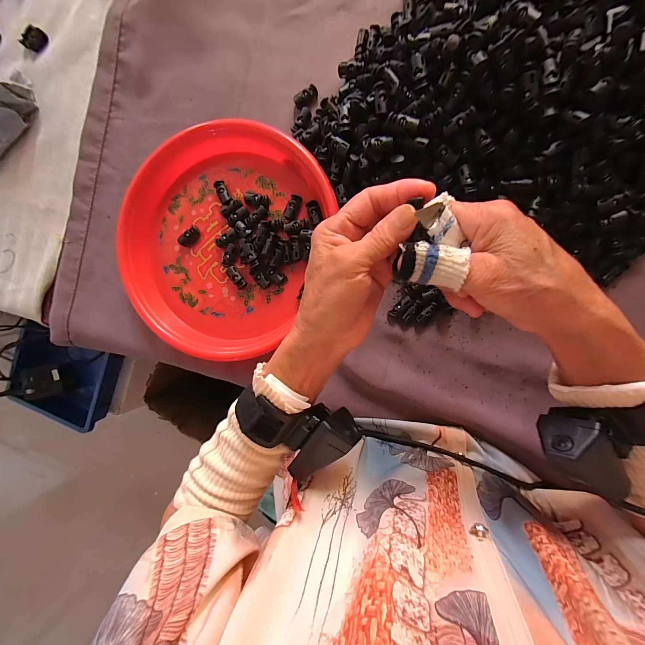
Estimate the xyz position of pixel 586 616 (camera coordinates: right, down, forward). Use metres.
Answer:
(0.144, 0.161, 0.169)

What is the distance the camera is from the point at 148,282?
14.72 inches

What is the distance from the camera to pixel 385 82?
281mm

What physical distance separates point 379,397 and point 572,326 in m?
0.196

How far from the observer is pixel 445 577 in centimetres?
19.7

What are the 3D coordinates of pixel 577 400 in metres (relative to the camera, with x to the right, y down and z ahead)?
(0.171, 0.052, 0.207)

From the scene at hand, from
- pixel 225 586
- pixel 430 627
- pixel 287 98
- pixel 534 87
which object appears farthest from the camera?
pixel 287 98

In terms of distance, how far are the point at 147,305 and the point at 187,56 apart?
0.293 metres

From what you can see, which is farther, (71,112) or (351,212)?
(71,112)

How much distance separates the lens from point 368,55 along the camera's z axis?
1.053 feet

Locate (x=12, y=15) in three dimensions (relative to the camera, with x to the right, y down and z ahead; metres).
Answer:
(-0.407, -0.404, 0.408)

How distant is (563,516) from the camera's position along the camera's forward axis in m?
0.277

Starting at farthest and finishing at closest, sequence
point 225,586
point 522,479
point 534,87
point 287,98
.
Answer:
point 287,98 → point 522,479 → point 534,87 → point 225,586

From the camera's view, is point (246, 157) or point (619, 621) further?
point (246, 157)

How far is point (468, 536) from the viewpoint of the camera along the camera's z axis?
225 mm

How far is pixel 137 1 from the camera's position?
0.360 metres

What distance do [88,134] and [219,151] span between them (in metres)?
0.183

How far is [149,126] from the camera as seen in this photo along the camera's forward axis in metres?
0.385

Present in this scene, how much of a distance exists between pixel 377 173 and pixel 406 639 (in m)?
0.338

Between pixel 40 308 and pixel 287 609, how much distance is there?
1.524 feet

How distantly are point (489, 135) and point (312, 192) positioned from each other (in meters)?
0.173

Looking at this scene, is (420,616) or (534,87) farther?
(534,87)

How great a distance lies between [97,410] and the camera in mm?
724
